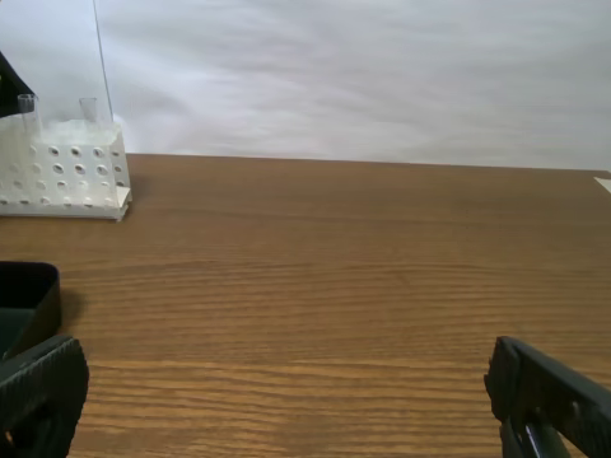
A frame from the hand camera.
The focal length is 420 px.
the point at <399, 195> camera depth (m) = 0.562
the point at <270, 387> camera depth (m) = 0.289
the point at <121, 20> camera depth (m) = 0.513
the point at <234, 323> camera depth (m) = 0.338
